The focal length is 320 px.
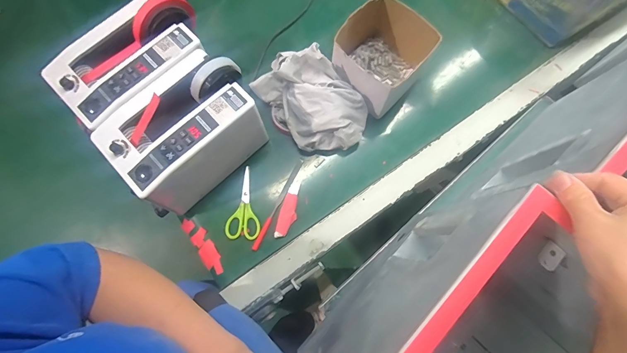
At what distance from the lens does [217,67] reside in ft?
1.522

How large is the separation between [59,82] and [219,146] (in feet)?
0.786

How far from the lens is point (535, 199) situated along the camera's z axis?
0.868 feet

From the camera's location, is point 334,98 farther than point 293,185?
No

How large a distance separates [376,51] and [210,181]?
397 mm

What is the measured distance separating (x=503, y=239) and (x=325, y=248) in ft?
1.071

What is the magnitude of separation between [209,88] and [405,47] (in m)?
0.386

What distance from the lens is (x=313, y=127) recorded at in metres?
0.547

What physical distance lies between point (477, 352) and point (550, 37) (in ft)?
1.951

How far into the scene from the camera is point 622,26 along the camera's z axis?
65.3 centimetres

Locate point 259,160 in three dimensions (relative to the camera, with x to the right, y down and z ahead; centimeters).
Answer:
(-10.0, -3.0, 59.5)

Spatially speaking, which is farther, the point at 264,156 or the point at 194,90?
the point at 264,156

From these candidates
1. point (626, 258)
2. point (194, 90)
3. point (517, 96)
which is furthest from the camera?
point (517, 96)

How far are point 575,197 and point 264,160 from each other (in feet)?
1.497

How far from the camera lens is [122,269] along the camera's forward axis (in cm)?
33.1

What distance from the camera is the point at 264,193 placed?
0.579 m

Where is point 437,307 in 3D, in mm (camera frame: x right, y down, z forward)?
(96, 101, 248)

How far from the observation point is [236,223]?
558mm

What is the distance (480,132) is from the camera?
0.596m

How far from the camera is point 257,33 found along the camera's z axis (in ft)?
2.142

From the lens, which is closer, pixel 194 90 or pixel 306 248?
pixel 194 90

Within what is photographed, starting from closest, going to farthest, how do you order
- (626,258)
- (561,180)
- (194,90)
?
(626,258)
(561,180)
(194,90)

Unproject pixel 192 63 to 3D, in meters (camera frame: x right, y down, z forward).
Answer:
(-0.188, -0.177, 0.500)
